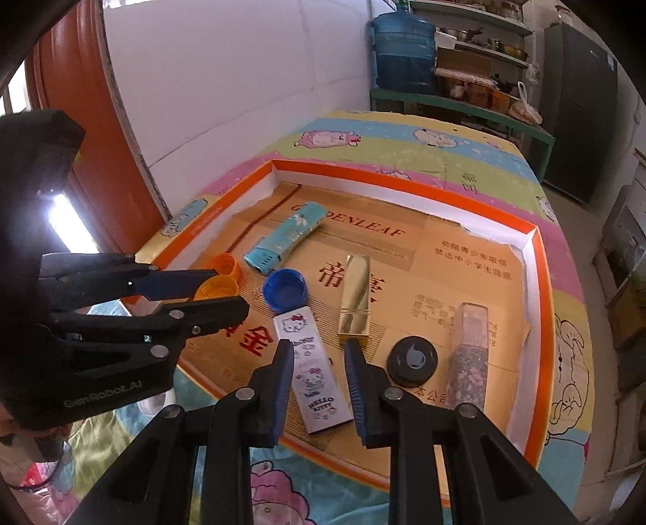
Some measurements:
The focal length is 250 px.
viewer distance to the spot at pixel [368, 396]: 79 mm
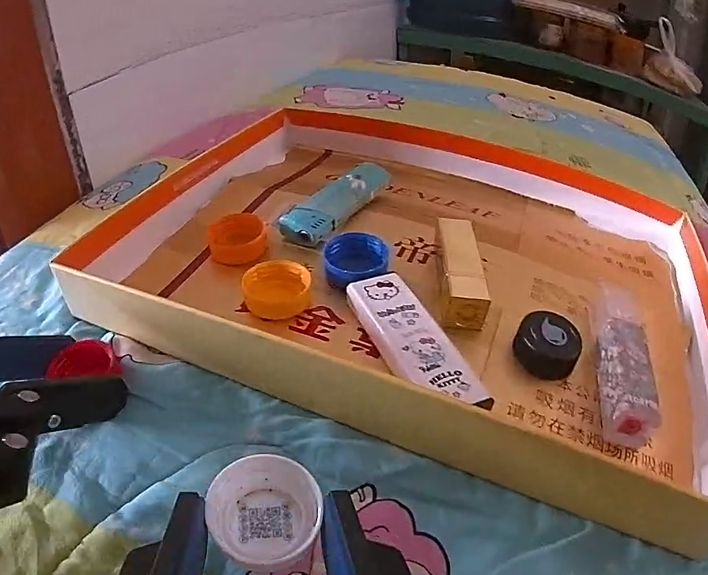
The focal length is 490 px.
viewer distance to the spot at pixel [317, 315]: 209 mm
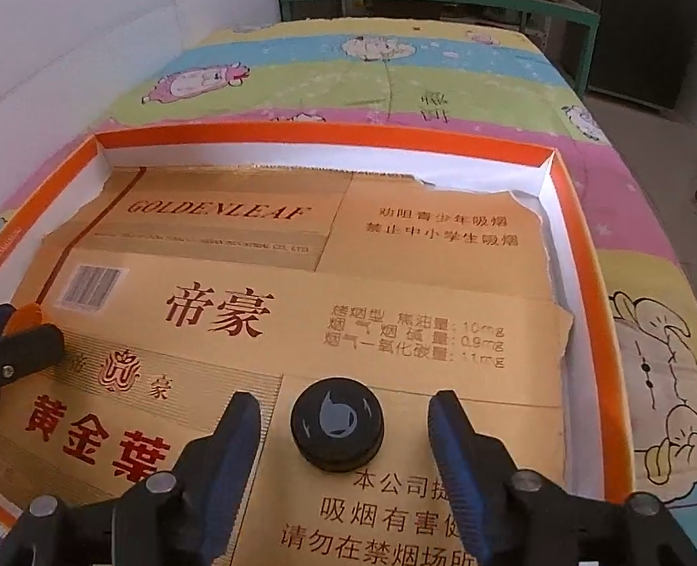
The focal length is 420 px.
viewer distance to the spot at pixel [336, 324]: 160 mm
